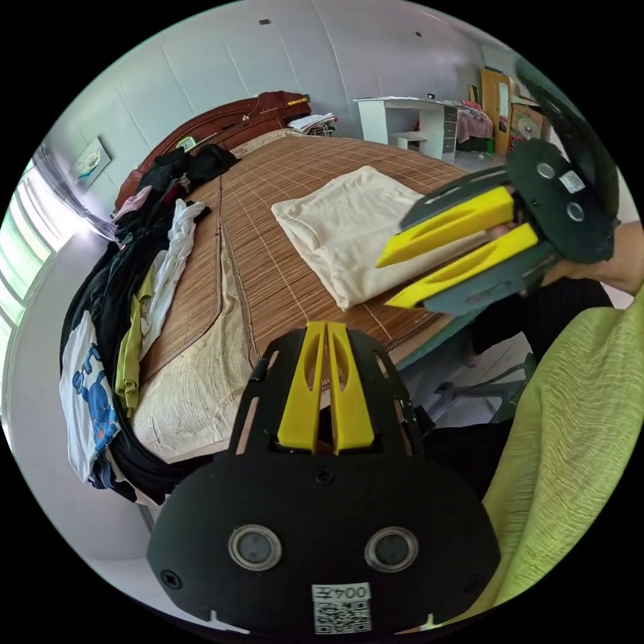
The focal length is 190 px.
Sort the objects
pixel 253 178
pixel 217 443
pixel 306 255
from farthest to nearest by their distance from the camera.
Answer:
1. pixel 253 178
2. pixel 306 255
3. pixel 217 443

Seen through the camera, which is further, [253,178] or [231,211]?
[253,178]

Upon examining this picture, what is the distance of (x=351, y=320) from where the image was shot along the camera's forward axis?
284 mm

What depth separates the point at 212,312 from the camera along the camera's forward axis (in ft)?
1.367

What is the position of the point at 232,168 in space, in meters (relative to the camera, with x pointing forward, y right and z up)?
(1.335, -0.907, 1.575)

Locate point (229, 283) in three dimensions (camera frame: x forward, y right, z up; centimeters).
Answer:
(45.9, -25.3, 11.9)

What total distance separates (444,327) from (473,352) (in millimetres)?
931

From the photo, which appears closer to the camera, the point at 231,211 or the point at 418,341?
the point at 418,341

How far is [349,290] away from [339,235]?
194mm

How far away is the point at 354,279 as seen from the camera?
1.001ft

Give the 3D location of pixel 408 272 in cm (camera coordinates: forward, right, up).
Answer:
(28.1, 13.5, 9.1)

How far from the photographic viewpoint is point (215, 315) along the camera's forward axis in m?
0.403

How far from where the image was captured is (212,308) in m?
0.427

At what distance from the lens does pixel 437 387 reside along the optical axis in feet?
3.071

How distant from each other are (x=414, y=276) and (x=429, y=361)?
91.9cm

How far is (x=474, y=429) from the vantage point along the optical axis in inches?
8.10

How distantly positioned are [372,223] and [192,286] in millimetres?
566

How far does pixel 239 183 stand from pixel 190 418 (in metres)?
1.298

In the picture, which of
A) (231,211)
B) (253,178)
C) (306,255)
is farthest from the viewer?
(253,178)

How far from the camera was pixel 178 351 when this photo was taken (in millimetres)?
384

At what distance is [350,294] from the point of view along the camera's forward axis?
0.288 m

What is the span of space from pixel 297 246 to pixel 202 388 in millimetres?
366

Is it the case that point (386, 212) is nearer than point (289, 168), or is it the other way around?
point (386, 212)
